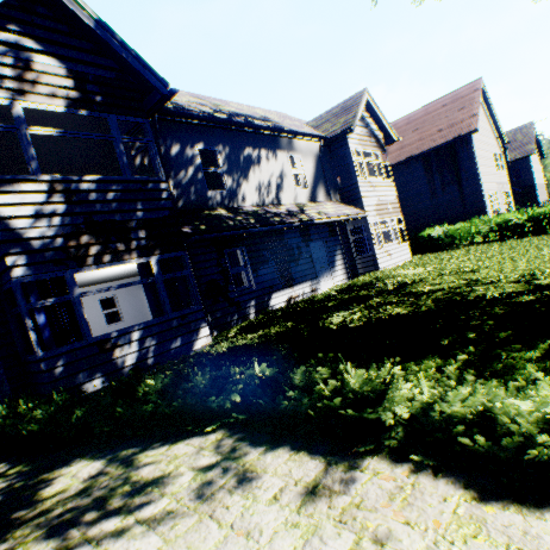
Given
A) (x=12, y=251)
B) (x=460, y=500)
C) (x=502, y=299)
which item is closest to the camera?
(x=460, y=500)

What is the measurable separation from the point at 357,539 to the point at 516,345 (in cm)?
384

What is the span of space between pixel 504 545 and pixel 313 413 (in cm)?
231

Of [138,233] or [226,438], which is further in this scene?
[138,233]

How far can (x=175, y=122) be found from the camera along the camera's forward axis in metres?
12.4

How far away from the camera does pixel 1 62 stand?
7.86m

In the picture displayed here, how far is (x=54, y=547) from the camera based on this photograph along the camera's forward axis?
3247mm

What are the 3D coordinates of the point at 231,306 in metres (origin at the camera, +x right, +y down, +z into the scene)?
(-1.45, 1.08, 12.56)

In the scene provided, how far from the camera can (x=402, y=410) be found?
12.8 ft

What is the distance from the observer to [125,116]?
32.0ft

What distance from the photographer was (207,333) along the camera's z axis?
1018cm

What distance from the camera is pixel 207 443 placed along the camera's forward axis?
473 cm

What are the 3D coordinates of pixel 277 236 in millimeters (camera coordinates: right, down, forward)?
(97, -1461, 15110)

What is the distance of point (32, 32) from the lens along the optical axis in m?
8.47

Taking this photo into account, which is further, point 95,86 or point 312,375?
point 95,86

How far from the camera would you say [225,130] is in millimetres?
14101

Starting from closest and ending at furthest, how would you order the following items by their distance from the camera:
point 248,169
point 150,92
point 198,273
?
1. point 150,92
2. point 198,273
3. point 248,169

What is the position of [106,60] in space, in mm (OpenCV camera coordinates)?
(-4120, -5190, 9691)

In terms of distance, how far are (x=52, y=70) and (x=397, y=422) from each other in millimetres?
9759

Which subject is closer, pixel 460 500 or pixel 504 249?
pixel 460 500

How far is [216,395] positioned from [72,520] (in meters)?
2.23

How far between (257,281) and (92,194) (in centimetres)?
650

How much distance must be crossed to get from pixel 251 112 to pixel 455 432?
63.0ft
